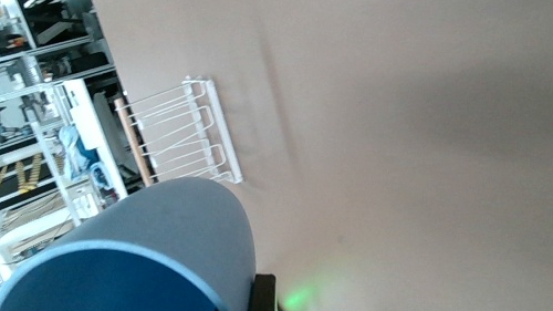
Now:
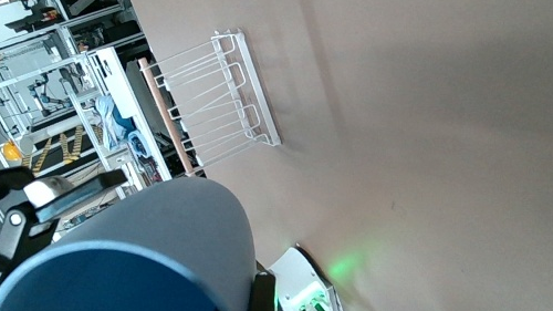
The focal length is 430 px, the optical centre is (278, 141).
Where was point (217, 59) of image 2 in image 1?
[187, 102]
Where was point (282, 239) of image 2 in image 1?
hidden
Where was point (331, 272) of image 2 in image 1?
[286, 302]
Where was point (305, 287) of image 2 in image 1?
out of view
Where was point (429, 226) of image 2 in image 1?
[370, 257]
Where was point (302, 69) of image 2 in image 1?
[264, 116]
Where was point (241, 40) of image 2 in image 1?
[211, 86]
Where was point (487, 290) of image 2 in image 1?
out of view
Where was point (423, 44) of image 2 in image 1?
[362, 104]
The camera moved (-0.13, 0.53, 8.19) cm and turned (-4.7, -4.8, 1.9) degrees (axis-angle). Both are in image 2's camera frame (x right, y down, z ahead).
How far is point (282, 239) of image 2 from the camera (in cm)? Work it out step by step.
Match in image 1: hidden, so can't triangulate
Depth by eye ≈ 113.3 cm
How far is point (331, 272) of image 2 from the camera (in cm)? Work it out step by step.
Match in image 1: (286, 302)
Lens distortion: small
Without the rotation = (286, 302) rotated by (4.7, 4.8, -1.9) degrees = (326, 263)
Parallax in y = 263 - 272 = -9 px, too small to triangulate
Depth by eye ≈ 93.8 cm
